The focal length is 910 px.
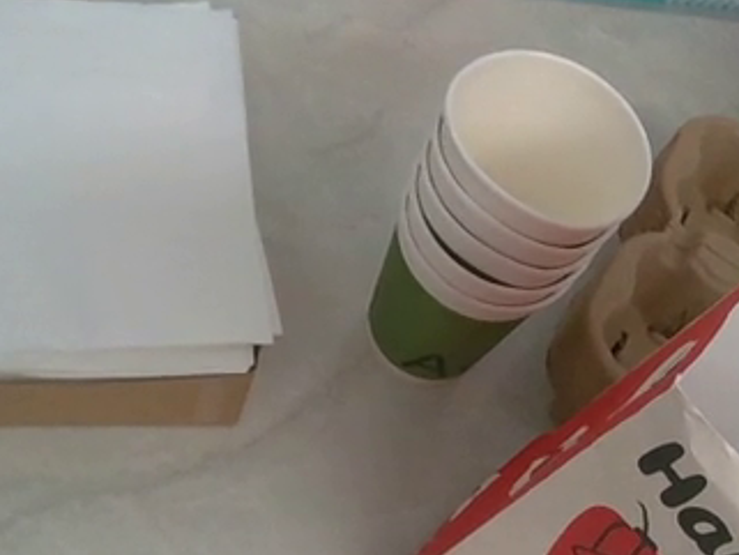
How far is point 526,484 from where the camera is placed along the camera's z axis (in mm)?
274

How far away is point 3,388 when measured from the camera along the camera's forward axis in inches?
14.78

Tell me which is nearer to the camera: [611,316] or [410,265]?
[410,265]

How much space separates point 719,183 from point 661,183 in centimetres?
7.1

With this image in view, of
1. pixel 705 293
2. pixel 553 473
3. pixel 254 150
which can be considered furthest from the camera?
pixel 254 150

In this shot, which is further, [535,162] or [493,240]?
[535,162]

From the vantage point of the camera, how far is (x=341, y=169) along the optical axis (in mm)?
545

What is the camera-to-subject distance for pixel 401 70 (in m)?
0.60

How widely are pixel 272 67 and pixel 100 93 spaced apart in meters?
0.15

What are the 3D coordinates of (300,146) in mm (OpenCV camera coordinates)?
(-40, -77, 546)

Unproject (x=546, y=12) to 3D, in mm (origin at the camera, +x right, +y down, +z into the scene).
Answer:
(131, -194, 677)

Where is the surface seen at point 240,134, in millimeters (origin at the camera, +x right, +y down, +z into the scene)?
(-63, -70, 458)

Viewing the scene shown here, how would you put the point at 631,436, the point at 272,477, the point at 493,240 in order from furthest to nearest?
the point at 272,477 > the point at 493,240 > the point at 631,436

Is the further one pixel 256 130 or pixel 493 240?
pixel 256 130

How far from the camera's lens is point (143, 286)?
39.7cm

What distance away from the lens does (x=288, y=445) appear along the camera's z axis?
0.44 m

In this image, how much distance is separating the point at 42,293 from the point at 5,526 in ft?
0.34

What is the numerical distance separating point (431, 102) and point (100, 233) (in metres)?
0.26

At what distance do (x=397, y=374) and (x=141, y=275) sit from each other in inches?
5.88

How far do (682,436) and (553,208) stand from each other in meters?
0.22

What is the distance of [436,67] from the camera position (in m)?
0.61

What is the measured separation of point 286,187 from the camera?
20.77 inches

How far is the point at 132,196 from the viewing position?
42.1cm
